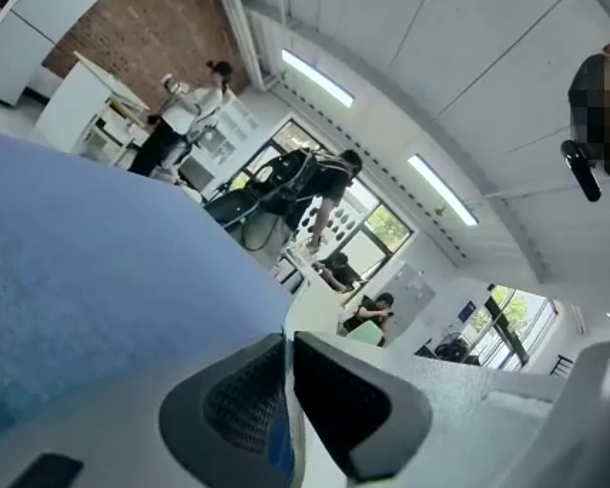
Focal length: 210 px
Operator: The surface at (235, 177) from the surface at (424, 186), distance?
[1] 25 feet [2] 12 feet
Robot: 2
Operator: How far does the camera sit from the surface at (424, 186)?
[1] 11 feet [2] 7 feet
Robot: 1
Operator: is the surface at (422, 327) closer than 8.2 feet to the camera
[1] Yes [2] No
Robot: 2
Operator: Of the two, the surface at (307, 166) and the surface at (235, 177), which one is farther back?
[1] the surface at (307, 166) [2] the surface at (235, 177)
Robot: 2
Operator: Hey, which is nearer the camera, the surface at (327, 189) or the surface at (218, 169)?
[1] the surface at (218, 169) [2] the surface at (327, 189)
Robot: 2
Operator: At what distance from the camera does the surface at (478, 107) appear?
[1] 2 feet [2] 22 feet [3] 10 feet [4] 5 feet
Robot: 4
